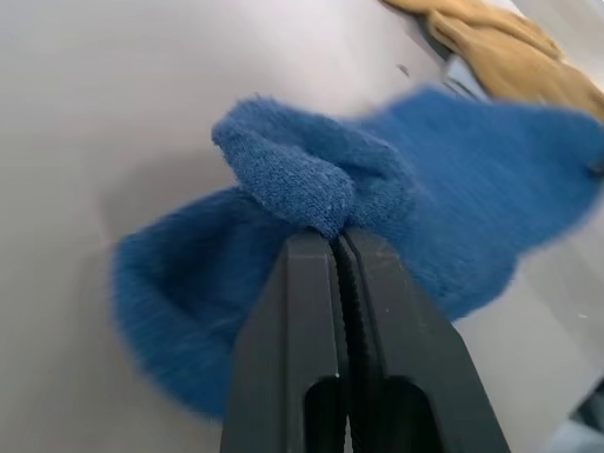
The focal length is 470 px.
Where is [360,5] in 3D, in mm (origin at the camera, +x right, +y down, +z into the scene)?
(36, -136, 278)

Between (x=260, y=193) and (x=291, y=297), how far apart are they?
0.036 m

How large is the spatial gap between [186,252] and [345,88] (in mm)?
139

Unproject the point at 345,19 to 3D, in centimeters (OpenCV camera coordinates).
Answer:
(2.5, -11.9, 26.0)

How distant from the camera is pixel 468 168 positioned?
0.182 meters

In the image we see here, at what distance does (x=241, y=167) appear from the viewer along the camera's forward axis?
0.105 metres

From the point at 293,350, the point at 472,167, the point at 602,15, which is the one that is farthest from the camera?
the point at 602,15

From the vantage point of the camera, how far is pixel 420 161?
0.178 metres

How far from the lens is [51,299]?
0.113m

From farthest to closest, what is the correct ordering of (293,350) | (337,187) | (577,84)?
(577,84) > (337,187) > (293,350)

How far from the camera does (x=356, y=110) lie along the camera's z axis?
22.0 centimetres

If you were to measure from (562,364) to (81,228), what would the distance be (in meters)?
0.190

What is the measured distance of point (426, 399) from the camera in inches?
2.31

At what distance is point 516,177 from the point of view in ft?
0.616

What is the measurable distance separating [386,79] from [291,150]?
15.9cm

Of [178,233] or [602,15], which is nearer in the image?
[178,233]

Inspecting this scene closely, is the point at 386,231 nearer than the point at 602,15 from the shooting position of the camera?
Yes

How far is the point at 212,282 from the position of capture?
0.382 ft

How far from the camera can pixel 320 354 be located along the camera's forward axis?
2.43 inches

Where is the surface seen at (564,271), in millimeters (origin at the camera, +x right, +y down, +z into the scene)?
(129, 22, 231)

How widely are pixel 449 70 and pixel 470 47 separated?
19 millimetres

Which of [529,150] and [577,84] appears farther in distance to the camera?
[577,84]

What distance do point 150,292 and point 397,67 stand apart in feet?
0.674
